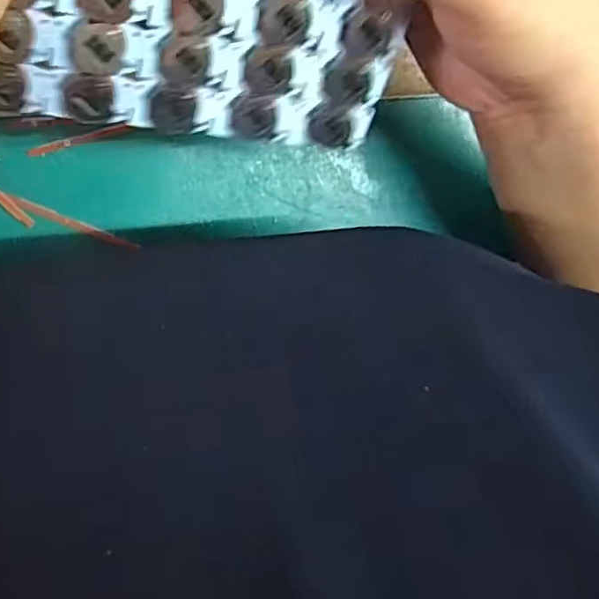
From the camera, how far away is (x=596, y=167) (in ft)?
0.838

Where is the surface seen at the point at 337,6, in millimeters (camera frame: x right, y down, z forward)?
(11, -98, 214)

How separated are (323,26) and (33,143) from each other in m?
0.151

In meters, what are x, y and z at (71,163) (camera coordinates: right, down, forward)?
(-0.109, -0.065, 0.291)

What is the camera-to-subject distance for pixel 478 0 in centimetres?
19.7

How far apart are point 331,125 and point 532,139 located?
0.235 ft

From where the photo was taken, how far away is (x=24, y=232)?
0.949ft

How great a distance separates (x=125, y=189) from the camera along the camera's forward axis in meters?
0.304

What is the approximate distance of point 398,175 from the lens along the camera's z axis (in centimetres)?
34.6

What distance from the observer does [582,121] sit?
0.242m

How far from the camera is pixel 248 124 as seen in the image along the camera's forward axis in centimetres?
23.1

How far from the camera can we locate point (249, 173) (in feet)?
1.049

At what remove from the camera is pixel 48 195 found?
291mm

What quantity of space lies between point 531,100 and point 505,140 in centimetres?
2.8

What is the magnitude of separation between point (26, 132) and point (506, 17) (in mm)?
205

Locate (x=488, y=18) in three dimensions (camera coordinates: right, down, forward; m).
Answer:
(0.053, -0.084, 0.202)

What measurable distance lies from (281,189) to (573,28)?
14.9 centimetres
